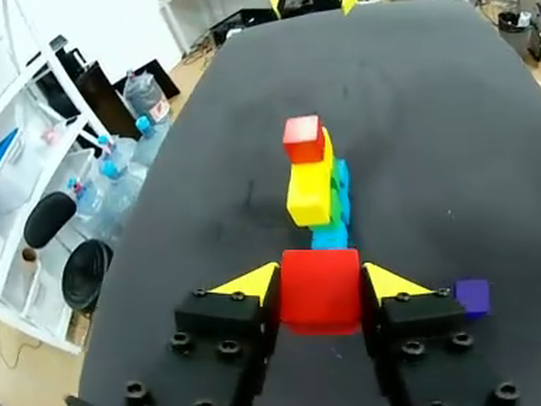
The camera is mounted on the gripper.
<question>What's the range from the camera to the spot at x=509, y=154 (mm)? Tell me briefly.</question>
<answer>The depth of the spot at x=509, y=154 is 282 mm.</answer>
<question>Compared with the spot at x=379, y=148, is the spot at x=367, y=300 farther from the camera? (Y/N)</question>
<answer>N</answer>
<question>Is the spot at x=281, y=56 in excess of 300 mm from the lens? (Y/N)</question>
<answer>Y</answer>
